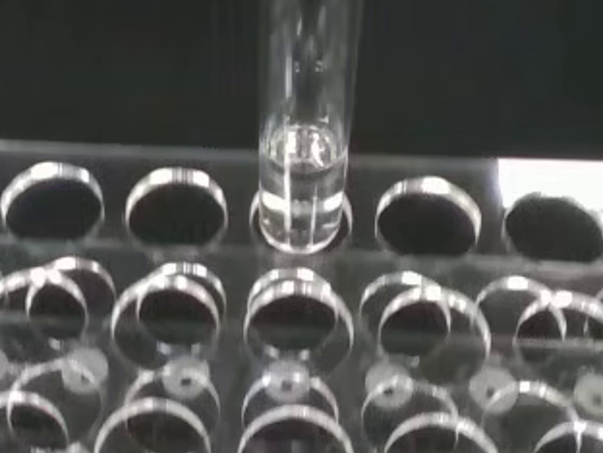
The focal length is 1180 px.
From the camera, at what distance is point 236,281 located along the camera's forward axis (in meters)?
0.224

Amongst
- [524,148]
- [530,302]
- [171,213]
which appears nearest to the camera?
[530,302]

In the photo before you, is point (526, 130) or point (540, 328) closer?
point (540, 328)

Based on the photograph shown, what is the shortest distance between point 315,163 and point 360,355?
1.55 inches

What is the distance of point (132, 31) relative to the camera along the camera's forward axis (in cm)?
34.7

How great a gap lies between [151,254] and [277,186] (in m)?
0.027

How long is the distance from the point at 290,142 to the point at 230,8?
0.156 meters

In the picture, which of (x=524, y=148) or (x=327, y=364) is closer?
(x=327, y=364)

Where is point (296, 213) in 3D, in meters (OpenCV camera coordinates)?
(-0.001, -0.002, 0.220)

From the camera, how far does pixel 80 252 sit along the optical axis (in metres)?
0.220

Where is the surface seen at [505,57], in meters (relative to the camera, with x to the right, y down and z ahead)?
(0.059, -0.050, 0.349)

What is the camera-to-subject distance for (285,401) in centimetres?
22.8

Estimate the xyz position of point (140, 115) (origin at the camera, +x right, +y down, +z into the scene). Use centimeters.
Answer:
(-4.5, -3.1, 32.9)

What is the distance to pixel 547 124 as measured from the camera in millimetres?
335

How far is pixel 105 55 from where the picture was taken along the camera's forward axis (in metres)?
0.342

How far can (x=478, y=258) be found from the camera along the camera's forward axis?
0.225 meters

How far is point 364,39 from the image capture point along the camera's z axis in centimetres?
35.1

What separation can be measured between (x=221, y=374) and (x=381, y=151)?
115 millimetres

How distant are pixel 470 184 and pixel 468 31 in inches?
5.31

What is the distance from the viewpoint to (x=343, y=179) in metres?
0.219

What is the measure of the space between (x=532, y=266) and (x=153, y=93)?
0.146m

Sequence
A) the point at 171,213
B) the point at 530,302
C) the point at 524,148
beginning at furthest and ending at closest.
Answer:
the point at 524,148 → the point at 171,213 → the point at 530,302
